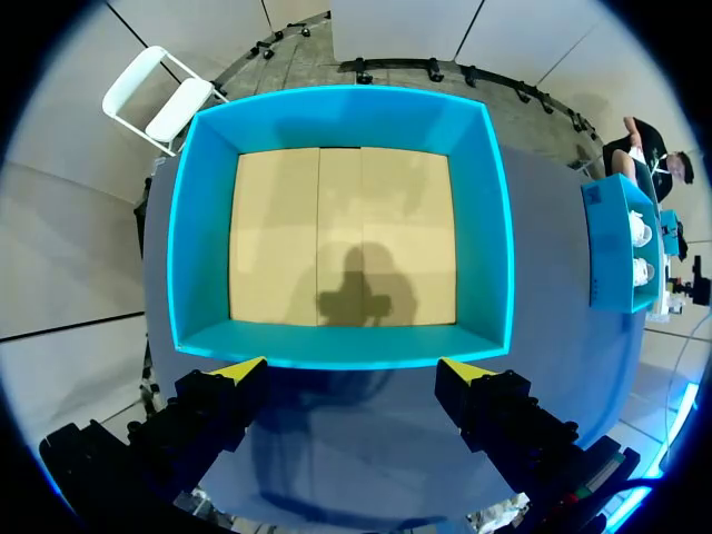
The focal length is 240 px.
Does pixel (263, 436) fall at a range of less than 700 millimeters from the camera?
yes
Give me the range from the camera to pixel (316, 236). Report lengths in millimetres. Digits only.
338
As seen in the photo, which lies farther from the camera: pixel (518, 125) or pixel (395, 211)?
pixel (518, 125)
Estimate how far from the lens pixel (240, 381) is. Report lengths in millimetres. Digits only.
72
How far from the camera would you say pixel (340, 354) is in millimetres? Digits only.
225
